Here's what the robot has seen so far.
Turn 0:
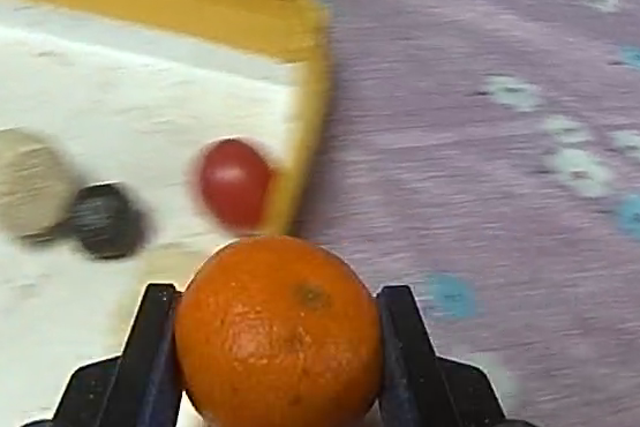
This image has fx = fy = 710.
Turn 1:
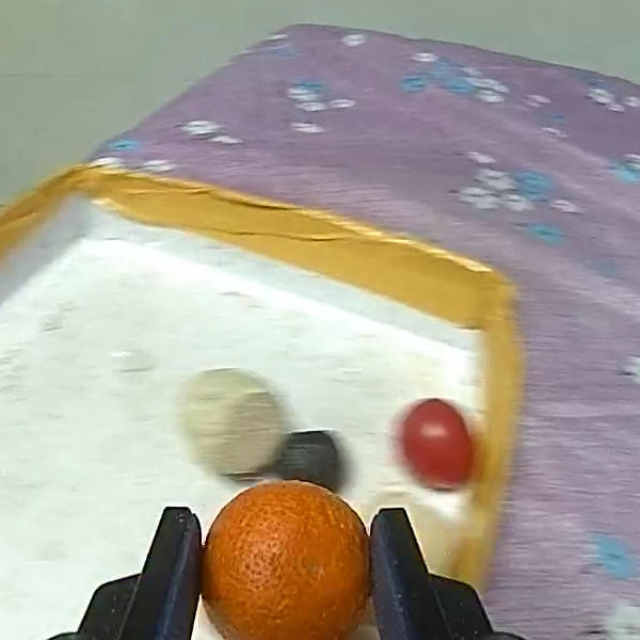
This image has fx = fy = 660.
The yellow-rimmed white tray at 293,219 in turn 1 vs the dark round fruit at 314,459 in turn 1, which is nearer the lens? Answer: The dark round fruit.
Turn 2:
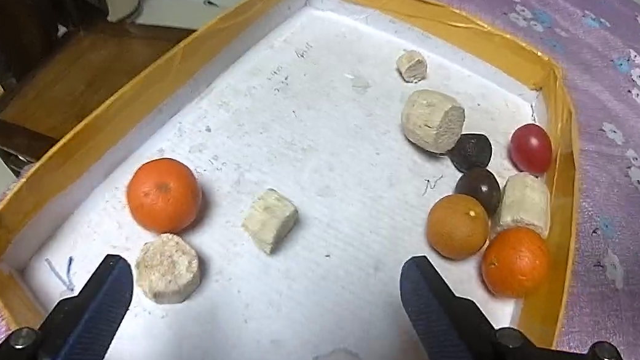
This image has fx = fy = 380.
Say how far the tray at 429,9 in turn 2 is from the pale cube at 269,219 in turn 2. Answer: 201 millimeters.
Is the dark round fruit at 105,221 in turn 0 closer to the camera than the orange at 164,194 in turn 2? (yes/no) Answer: No.
